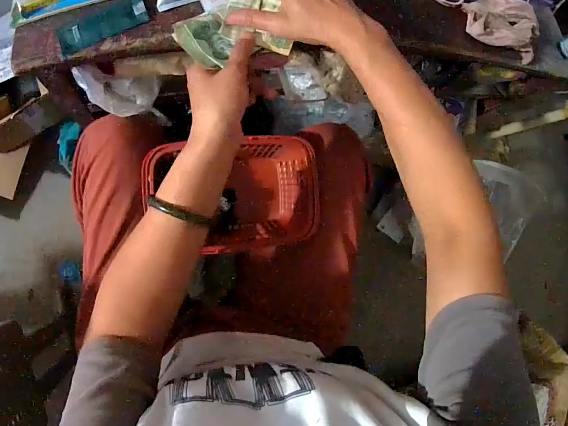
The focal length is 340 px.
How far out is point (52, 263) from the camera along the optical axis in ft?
2.549

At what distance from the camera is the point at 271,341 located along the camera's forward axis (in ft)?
1.445

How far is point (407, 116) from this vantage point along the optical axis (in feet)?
0.932

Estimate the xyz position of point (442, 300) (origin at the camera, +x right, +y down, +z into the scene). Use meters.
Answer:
(0.136, 0.076, 0.262)

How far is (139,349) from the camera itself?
265 millimetres

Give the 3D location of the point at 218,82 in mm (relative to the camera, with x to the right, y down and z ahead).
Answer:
(-57, -115, 280)

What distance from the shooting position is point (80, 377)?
0.230 meters

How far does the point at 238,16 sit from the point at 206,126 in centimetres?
12.8

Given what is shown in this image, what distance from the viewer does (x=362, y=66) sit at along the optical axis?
0.285 metres

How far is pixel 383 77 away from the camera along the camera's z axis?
0.280 m

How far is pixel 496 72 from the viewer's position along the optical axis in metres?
0.605

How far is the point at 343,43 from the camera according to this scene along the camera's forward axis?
11.12 inches

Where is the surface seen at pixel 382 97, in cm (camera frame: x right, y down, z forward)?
(9.2, -10.5, 28.9)
